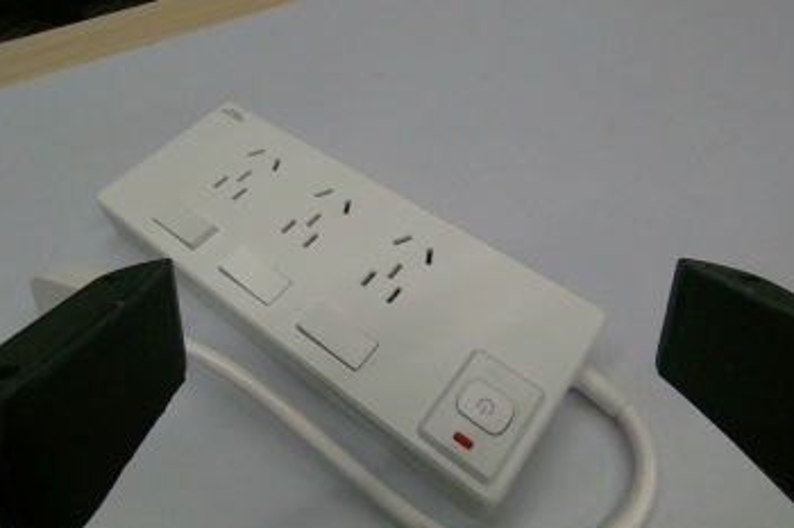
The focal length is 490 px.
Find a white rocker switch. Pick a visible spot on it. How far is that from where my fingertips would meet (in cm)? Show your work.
Where the fingertips would meet: pixel (432, 300), depth ≈ 11.2 cm
White rocker switch: pixel (336, 336), depth ≈ 18.1 cm
Forward = object depth - fingertip depth = 18.1 - 11.2 = 6.9 cm
Right of the fingertips ≈ -2.9 cm
Down from the fingertips ≈ 1.7 cm
Total distance = sqrt(forward^2 + right^2 + down^2) = sqrt(6.9^2 + (-2.9)^2 + 1.7^2) = 7.7 cm
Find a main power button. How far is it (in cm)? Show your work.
Location: (482, 409)
Edge pixels: (462, 389), (510, 425)
Size in pixels = sqrt((510 - 462)^2 + (425 - 389)^2) = 60 px
True size ≈ 1.9 cm
Distance = focal length * true size / size in pixels = 490 * 1.9 / 60 = 15.5 cm
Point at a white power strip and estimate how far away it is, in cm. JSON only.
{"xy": [361, 293], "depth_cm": 19.2}
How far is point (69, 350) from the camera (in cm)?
6.3
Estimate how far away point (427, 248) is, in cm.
20.3
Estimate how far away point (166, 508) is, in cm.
17.3
